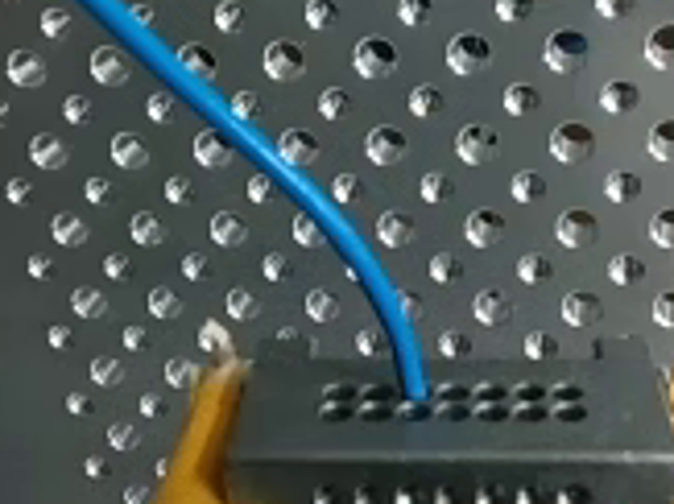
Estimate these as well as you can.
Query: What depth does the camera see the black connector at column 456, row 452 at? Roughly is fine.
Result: 0.11 m
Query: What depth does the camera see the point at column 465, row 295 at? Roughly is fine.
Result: 0.28 m
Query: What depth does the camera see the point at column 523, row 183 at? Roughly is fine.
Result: 0.27 m
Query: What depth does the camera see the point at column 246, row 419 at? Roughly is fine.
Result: 0.12 m
